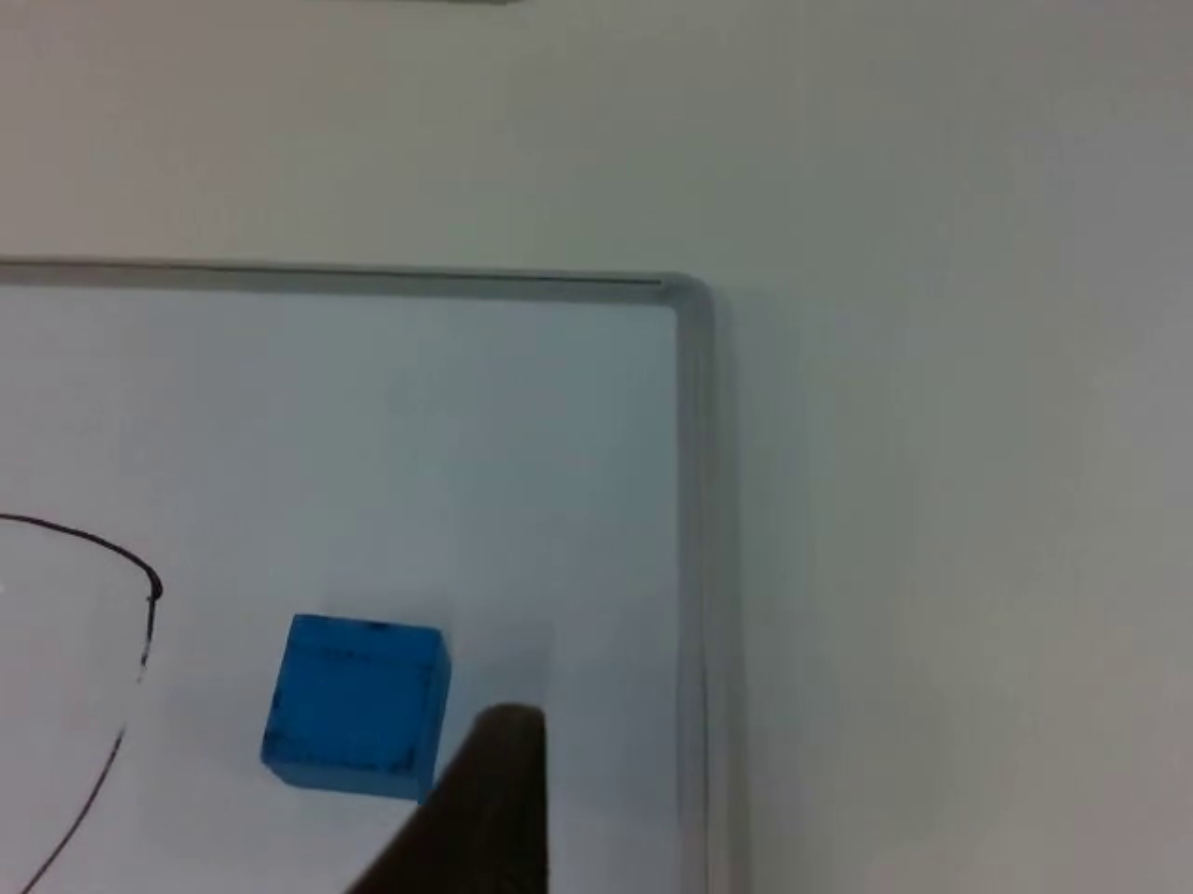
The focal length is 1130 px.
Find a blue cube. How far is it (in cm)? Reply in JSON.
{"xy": [358, 699], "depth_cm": 37.1}
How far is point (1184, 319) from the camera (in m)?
0.512
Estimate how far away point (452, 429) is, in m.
0.477
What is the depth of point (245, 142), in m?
0.556
